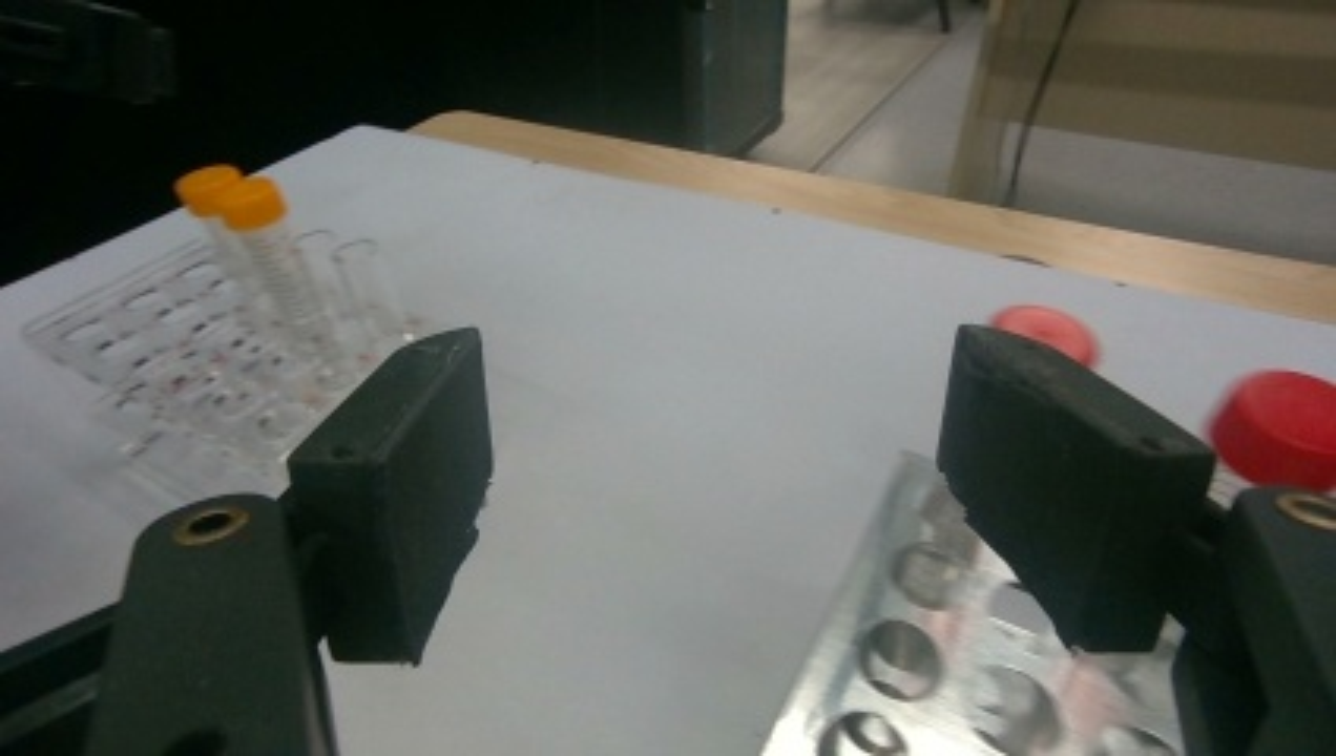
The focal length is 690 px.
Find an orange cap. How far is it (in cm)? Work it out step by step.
Pixel: (253, 206)
Opposite edges: (224, 218), (278, 191)
Apparent size = sqrt((278 - 224)^2 + (218 - 191)^2) = 60 px
True size ≈ 2.0 cm
Distance from the camera = focal length * true size / apparent size = 690 * 2.0 / 60 = 23.0 cm
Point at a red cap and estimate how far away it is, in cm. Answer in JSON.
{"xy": [1274, 426], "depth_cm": 11.3}
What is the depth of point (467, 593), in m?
0.249
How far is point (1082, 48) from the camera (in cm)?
125.2
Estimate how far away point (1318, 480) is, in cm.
11.1
